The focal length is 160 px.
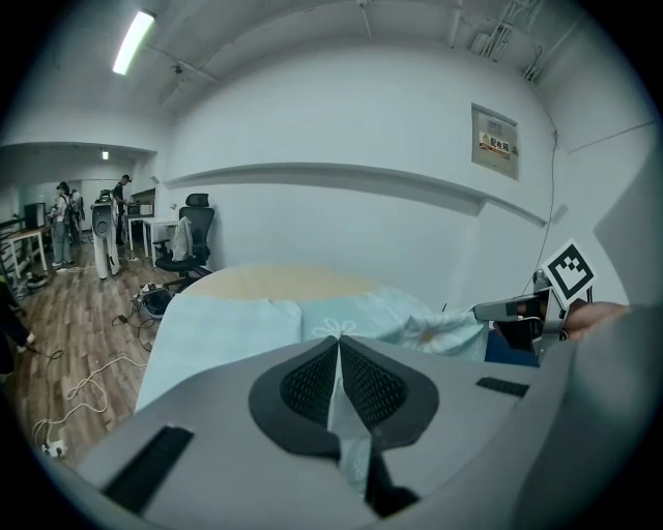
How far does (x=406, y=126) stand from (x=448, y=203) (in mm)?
651

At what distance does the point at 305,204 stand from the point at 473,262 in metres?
1.49

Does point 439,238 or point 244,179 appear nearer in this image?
point 439,238

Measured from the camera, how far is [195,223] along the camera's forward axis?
1.48 m

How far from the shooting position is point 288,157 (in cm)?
113.5

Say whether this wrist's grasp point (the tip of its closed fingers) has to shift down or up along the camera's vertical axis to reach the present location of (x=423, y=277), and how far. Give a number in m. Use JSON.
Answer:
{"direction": "down", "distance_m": 0.074}

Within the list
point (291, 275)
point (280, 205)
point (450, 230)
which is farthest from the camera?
point (280, 205)

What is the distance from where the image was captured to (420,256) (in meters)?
1.17

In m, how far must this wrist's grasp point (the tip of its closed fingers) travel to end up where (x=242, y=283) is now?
0.62

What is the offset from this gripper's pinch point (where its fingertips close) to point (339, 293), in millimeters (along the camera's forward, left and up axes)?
(563, -14, -81)

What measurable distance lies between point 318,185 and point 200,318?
1.26 metres

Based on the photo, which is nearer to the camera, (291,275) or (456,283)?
(291,275)

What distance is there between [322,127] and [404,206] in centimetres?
90.1

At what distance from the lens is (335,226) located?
1314 millimetres

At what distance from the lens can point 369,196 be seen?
118.3 cm

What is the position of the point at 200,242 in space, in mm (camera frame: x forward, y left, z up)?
(1470, 1533, 228)

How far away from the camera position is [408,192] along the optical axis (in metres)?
1.09

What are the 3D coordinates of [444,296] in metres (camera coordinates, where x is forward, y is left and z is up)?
(1.168, -0.950, -0.293)

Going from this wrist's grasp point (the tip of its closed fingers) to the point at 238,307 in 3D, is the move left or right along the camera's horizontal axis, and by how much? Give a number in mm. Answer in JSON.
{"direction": "left", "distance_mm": 311}

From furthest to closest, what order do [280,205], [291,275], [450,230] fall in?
[280,205] > [450,230] > [291,275]

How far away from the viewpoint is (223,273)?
62.9 cm

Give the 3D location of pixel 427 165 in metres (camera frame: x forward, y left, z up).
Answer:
(0.879, -0.637, 0.670)

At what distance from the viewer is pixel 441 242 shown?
3.597 ft

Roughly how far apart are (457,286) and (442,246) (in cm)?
35.8

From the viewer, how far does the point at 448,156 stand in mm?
821

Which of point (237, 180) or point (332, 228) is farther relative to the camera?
point (237, 180)

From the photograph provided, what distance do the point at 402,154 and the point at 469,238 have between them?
83.2 centimetres
